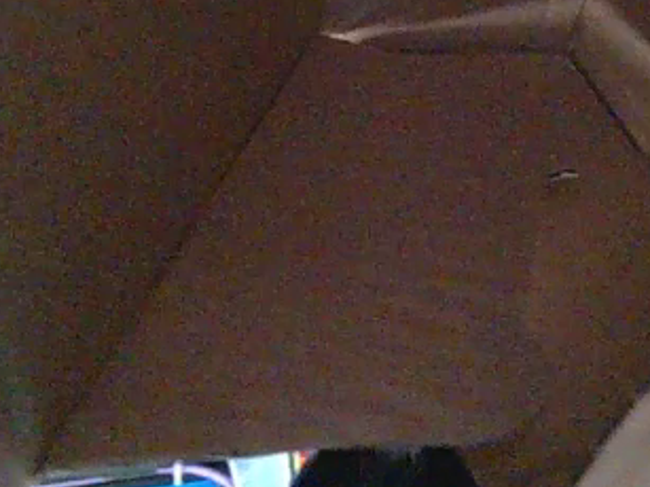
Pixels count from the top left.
Input: Find the distance between the point at x=210, y=409 and the camera. [millimetres] Answer in JSON.
Output: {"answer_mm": 87}
Input: I'd like the distance from the camera to the point at x=492, y=70. [millimetres] Answer in JSON.
Output: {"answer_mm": 153}
Input: what depth is the point at x=602, y=11 at
[millimetres] Answer in JSON.
Output: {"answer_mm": 148}
Input: From the point at x=602, y=11, how far is the point at x=612, y=325 (millimetres)? Answer in JSON.
Output: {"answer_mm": 68}
Input: Depth estimate for the point at x=621, y=153, please. [millimetres] Answer in JSON.
Output: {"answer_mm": 136}
Input: How far is the point at x=612, y=325 from where the picture was taken (millimetres)? Answer in JSON.
Output: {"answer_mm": 108}
